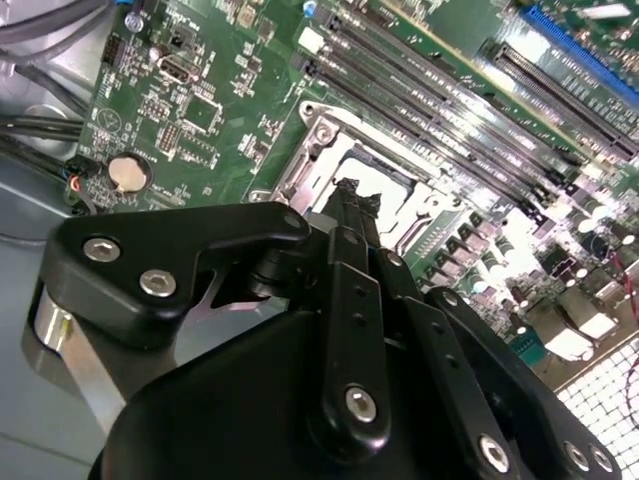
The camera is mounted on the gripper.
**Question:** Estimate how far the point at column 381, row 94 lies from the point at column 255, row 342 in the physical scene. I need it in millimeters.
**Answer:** ~149 mm

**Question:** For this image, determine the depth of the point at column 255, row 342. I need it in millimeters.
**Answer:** ~75 mm

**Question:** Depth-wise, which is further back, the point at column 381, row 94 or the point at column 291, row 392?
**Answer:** the point at column 381, row 94

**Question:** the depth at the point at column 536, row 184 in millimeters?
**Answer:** ~206 mm

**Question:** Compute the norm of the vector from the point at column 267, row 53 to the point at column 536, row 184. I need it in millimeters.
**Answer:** ~151 mm

